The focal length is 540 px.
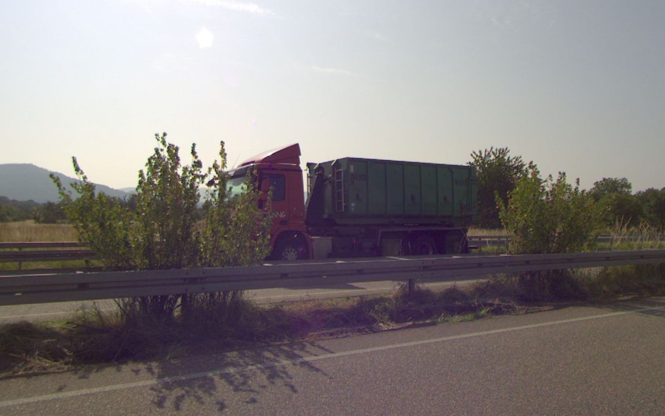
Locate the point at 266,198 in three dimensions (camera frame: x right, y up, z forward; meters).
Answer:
(-0.95, 0.13, 7.62)

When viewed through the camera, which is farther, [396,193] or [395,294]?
[396,193]

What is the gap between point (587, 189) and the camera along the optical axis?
11006 millimetres

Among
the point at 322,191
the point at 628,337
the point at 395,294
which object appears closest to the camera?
the point at 628,337

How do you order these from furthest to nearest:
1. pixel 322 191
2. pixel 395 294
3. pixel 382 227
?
1. pixel 382 227
2. pixel 322 191
3. pixel 395 294

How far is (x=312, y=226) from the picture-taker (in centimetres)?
1537

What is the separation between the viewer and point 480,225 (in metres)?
19.5

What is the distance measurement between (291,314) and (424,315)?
6.90 ft

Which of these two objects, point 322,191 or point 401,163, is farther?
point 401,163

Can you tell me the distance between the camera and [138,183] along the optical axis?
723 cm

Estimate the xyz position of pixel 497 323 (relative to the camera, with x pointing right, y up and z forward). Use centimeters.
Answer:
(216, -146, 734)

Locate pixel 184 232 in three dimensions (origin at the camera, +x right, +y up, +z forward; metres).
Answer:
(-1.92, -0.30, 6.78)

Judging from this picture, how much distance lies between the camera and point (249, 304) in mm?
7420

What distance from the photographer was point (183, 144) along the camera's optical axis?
700cm

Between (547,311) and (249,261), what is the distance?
14.5 ft

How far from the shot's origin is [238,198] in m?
7.23

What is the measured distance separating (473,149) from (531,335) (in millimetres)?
61328

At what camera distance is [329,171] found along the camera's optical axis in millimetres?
15816

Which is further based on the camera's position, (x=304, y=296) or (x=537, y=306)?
(x=537, y=306)

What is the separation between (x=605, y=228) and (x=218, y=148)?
9.89 m

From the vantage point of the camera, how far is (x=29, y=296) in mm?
5626

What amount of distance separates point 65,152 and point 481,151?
63.3 m

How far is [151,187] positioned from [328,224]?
9.55 meters
